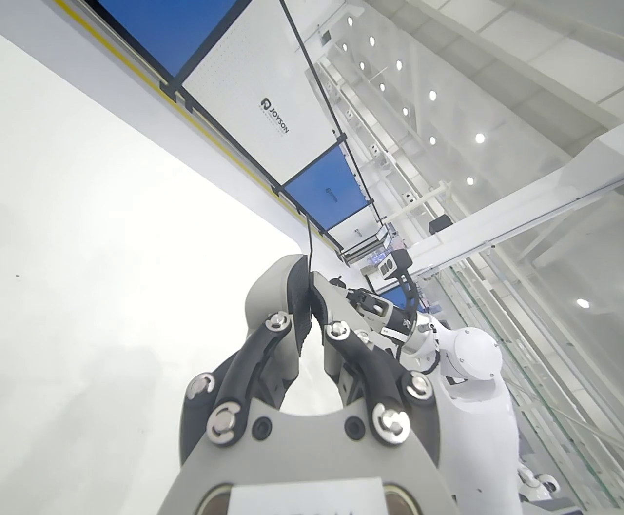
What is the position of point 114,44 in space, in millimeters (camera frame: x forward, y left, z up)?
(1371, 1271, 1487)

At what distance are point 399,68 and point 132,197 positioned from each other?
604.0 cm

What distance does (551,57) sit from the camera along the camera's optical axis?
7.596ft

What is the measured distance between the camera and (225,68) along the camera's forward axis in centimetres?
165.2

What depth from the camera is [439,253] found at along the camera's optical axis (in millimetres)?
3820

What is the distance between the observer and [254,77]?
174.0 centimetres

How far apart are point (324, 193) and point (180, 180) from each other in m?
2.662

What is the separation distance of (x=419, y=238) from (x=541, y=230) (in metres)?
1.814

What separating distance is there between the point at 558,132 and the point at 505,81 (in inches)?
40.61

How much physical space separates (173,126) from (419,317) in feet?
6.530

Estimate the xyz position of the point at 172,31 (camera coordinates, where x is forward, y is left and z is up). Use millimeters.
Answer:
(1429, 922, 1616)

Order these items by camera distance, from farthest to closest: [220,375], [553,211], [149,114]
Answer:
[553,211] > [149,114] > [220,375]

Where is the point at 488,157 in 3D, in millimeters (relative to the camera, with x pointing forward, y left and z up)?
(3622, -2984, 1920)

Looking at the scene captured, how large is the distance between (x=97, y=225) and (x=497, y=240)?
14.630 feet

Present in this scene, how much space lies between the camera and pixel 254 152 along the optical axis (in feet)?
7.290

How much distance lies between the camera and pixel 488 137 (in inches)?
136.50

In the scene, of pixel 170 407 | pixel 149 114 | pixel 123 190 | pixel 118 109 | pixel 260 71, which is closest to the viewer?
pixel 170 407

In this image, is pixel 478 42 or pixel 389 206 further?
pixel 389 206

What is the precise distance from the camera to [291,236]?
8.090 feet

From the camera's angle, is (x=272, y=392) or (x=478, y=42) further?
(x=478, y=42)

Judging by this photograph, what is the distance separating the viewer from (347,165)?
2612 mm

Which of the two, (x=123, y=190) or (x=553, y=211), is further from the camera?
(x=553, y=211)

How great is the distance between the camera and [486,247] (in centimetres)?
349.4
